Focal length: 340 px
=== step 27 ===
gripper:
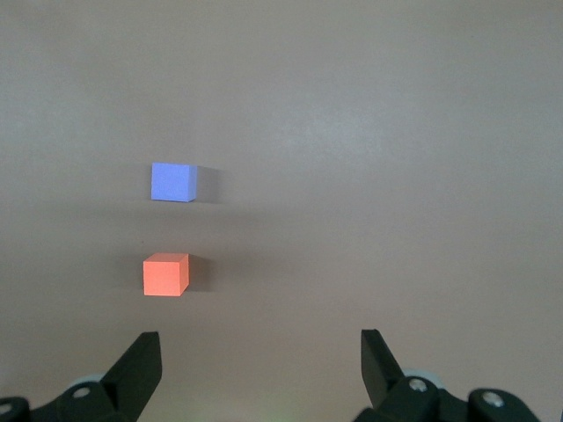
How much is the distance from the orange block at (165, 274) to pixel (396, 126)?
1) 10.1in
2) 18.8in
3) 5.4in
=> 2)
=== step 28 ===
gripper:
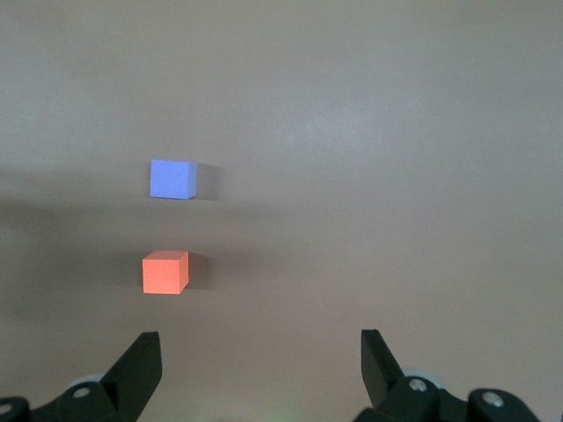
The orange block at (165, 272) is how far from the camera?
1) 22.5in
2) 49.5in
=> 1)
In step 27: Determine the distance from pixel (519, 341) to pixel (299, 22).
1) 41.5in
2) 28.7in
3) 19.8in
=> 2)
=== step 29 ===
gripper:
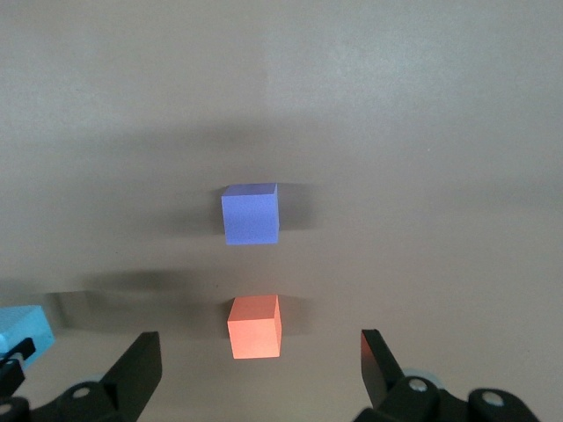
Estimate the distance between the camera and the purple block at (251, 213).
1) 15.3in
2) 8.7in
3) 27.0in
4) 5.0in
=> 1)
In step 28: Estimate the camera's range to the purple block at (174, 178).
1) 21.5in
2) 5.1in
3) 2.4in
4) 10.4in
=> 1)
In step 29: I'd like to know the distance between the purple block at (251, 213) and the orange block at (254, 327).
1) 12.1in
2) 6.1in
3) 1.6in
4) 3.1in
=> 2)
